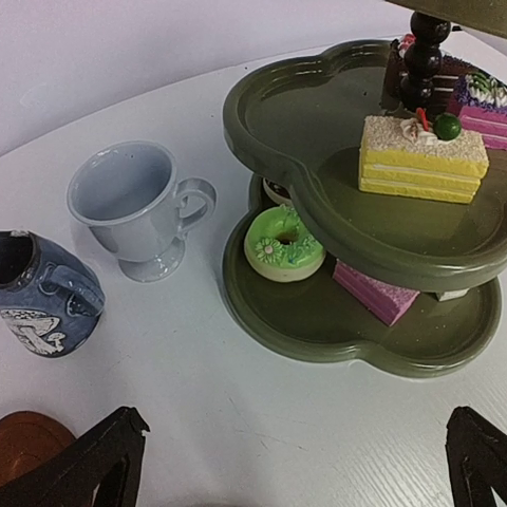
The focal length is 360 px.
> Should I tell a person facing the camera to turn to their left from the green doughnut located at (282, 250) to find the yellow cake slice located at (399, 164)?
yes
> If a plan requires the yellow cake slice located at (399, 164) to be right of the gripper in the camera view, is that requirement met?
yes
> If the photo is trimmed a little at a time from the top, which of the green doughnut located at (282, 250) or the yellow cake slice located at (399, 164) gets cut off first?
the yellow cake slice
